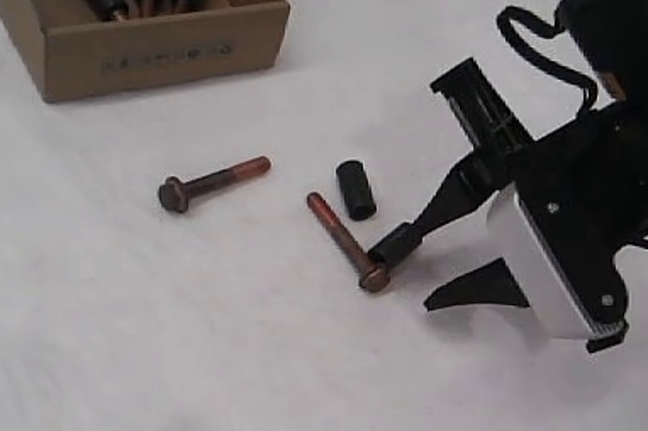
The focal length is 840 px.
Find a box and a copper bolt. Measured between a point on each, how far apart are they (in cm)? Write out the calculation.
Box: at (80, 56), depth ≈ 46.8 cm
Copper bolt: at (374, 279), depth ≈ 48.8 cm
Offset in the image plane ≈ 20.4 cm
Depth offset = 48.8 − 46.8 = 2.0 cm
Straight-line distance = √(offset in the image plane² + depth offset²) = √(20.4² + 2.0²) = 20.5 cm
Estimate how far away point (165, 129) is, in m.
0.51
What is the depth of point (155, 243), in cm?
46.7
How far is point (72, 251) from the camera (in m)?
0.45
